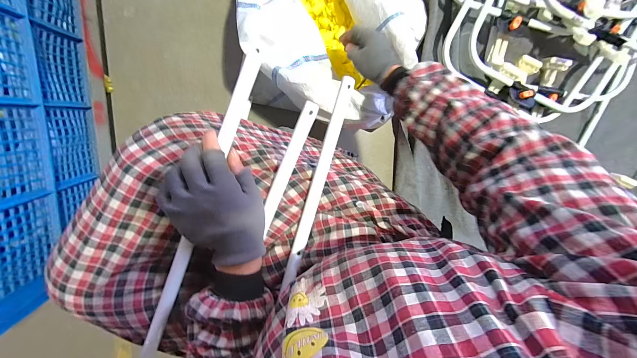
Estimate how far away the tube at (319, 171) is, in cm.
34.3
